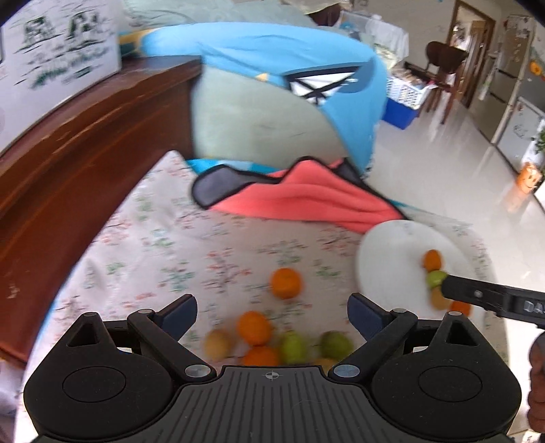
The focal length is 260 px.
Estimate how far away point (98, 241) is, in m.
0.24
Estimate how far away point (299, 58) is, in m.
0.29
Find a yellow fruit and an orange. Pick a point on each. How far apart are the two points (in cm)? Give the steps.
Yellow fruit: at (216, 346), depth ≈ 20.3 cm
Orange: at (254, 328), depth ≈ 21.2 cm
Offset in the image plane ≈ 3.6 cm
Depth offset = 21.2 − 20.3 = 0.9 cm
Total distance = √(offset in the image plane² + depth offset²) = √(3.6² + 0.9²) = 3.7 cm
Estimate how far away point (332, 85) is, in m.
0.31
